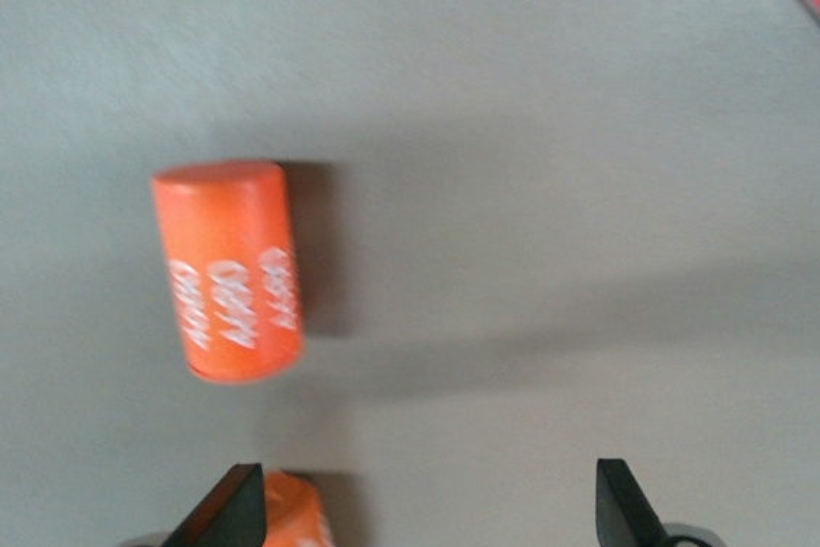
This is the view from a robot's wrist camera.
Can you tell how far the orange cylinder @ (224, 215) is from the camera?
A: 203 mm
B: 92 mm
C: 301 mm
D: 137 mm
A: 203 mm
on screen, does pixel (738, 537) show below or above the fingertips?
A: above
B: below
B: below
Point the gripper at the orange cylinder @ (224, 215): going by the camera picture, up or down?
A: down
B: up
B: up
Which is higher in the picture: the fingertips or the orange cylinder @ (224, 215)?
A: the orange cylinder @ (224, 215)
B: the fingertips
A: the orange cylinder @ (224, 215)
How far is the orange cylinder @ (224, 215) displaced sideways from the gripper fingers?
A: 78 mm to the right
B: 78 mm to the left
B: 78 mm to the left
